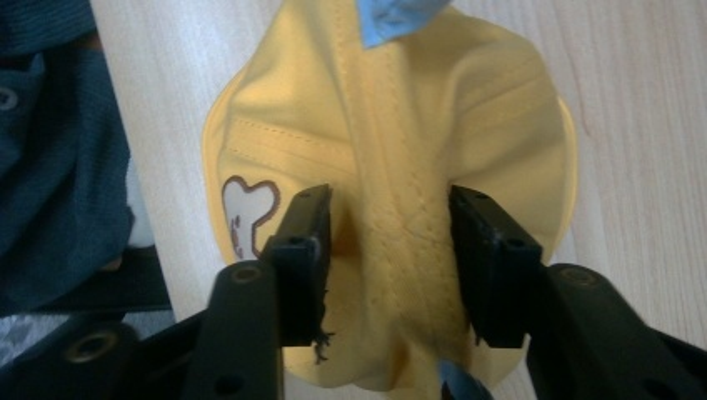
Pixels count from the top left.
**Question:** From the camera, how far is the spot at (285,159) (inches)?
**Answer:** about 4.8 inches

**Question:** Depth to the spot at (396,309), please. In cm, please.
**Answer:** about 8.7 centimetres

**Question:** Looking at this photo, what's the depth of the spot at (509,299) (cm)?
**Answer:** about 7.5 centimetres

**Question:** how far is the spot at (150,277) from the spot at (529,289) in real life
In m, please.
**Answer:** about 0.385 metres

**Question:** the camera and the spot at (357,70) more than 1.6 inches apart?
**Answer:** yes

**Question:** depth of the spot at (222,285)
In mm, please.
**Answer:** about 67 millimetres

